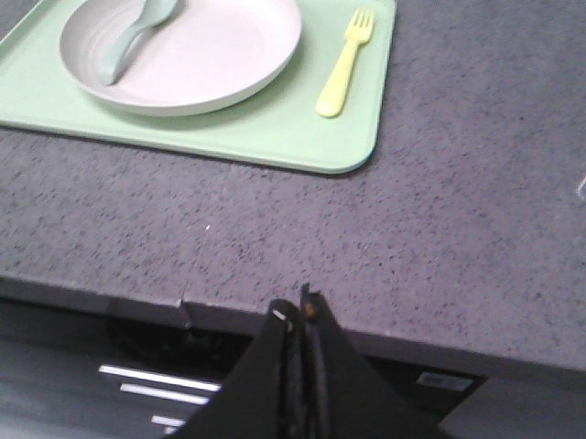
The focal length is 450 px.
distance camera pixel x=304, y=35
(Unit: inches) Reply in plain English.
Answer:
Close to 18.4 in.
Camera distance of pixel x=226, y=398? (Unit: inches) Reply in plain English.
Answer:
I'd say 2.8 in.
Pixel x=496, y=252 is how far from the camera? (Unit: inches) Reply in plain English.
Answer:
Looks like 12.5 in.
Estimate the distance from the camera to pixel x=366, y=121. (Unit: inches) Reply in plain English.
Answer:
It's 15.4 in away.
